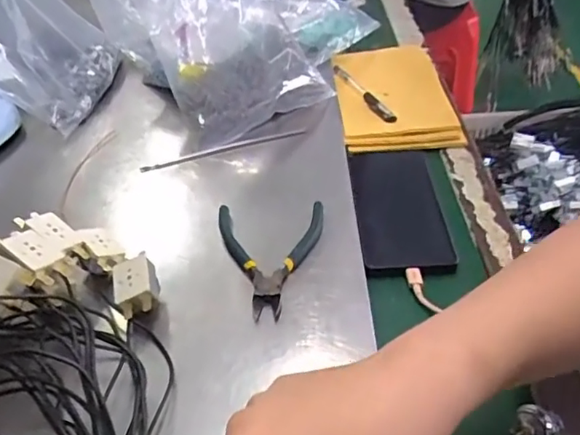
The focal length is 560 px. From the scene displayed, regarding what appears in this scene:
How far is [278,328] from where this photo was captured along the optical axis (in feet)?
1.313

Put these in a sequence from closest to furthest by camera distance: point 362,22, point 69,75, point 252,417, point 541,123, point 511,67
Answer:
point 252,417 < point 69,75 < point 362,22 < point 541,123 < point 511,67

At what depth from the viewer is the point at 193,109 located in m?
0.584

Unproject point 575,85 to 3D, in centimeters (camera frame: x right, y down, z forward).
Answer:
(113.4, -52.5, 223.0)

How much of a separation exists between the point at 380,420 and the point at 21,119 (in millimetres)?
562

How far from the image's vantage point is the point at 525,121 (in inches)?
60.29

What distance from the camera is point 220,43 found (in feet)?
1.974

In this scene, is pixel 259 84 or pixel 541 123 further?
pixel 541 123

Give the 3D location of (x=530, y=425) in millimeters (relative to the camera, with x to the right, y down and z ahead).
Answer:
(144, 125, 336)

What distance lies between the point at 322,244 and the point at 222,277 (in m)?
0.086

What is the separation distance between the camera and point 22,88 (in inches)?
24.01

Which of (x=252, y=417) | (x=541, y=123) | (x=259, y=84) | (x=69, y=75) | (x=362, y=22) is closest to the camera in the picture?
(x=252, y=417)

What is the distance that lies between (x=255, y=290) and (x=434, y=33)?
1355mm

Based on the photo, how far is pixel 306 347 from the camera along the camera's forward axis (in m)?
0.389

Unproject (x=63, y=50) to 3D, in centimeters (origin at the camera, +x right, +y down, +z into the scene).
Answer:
(-27.3, -20.1, 67.6)

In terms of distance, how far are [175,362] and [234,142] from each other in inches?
10.53

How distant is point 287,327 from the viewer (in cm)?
40.1

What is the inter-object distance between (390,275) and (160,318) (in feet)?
0.609

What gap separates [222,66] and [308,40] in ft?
0.583

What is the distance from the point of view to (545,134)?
1520 mm

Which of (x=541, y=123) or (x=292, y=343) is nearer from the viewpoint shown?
(x=292, y=343)

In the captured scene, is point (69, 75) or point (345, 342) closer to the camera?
point (345, 342)

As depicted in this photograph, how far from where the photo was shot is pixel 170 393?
0.370 metres
